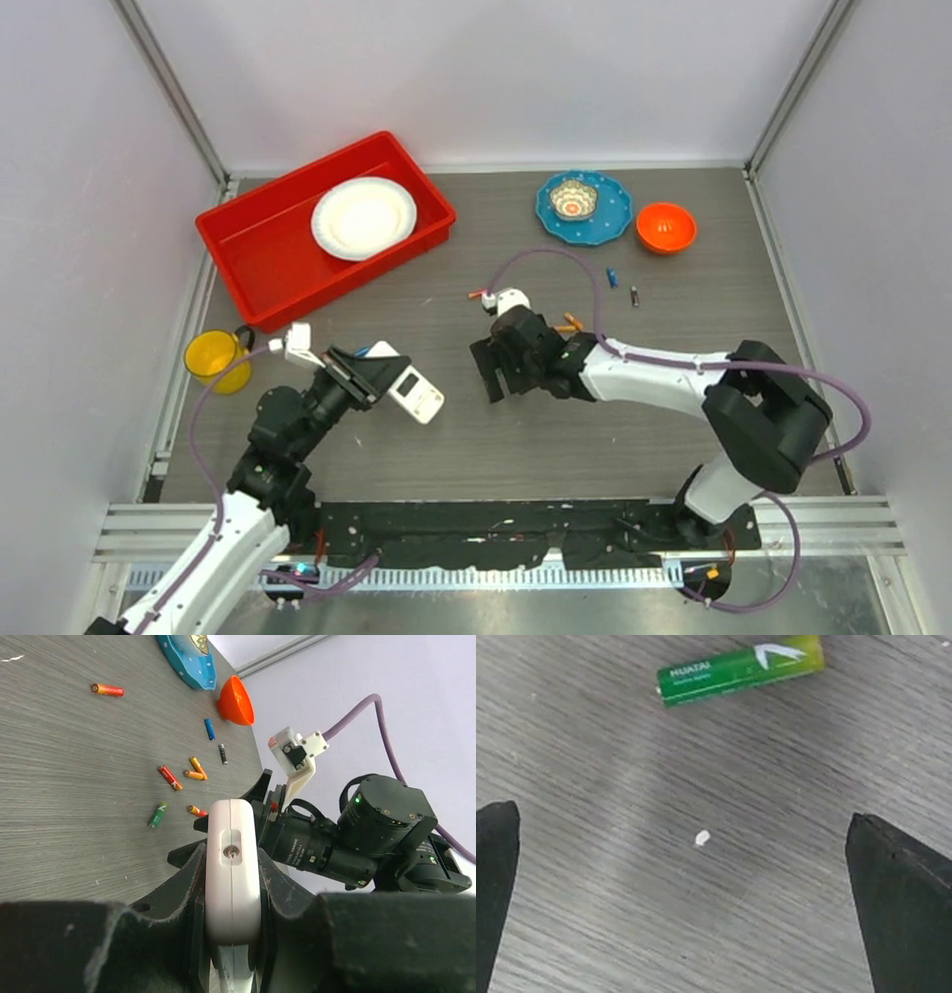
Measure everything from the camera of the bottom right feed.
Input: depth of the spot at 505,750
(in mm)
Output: 176 millimeters.
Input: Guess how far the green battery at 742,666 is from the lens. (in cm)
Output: 15.8 centimeters.
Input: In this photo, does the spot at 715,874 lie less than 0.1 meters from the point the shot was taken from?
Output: No.
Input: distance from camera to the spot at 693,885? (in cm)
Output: 18.7 centimeters.
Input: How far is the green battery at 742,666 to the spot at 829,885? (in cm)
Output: 6.8 centimeters.
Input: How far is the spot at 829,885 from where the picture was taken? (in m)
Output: 0.185 meters.
